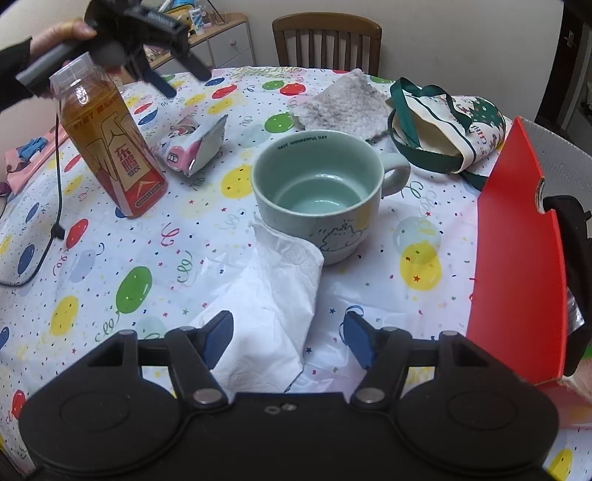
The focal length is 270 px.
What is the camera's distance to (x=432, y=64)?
780 mm

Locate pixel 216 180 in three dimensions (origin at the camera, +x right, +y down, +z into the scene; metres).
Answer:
(-0.080, -0.079, 0.286)

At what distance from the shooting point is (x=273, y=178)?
20.0cm

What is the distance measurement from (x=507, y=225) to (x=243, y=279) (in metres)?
0.21

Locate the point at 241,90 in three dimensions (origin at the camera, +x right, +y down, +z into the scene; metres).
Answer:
(-0.082, -0.274, 0.404)

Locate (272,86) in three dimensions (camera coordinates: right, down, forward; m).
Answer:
(-0.030, -0.278, 0.401)

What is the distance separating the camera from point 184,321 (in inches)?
7.94

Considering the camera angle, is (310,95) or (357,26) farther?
(357,26)

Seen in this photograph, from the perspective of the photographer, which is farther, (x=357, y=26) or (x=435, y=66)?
(x=435, y=66)

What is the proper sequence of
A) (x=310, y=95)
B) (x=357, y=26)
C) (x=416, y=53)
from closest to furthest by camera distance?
(x=310, y=95) < (x=357, y=26) < (x=416, y=53)

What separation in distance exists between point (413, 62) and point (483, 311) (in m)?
1.08

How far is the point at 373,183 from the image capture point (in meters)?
0.18

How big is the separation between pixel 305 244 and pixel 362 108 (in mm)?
230

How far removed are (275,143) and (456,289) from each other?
0.590 feet

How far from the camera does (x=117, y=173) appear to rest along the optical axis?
0.737 feet

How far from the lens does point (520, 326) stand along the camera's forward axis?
0.10 metres

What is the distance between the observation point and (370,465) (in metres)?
0.04

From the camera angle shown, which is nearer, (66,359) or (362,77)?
(66,359)

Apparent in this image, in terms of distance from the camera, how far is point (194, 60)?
22.2 centimetres

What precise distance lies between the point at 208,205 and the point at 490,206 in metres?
0.27

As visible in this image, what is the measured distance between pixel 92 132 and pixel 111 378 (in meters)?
0.23

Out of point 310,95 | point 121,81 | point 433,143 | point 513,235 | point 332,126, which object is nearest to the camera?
point 513,235

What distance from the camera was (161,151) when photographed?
0.911ft
